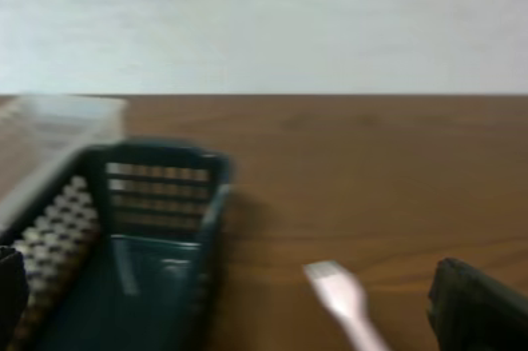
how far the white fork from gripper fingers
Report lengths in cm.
It's 23.9 centimeters.

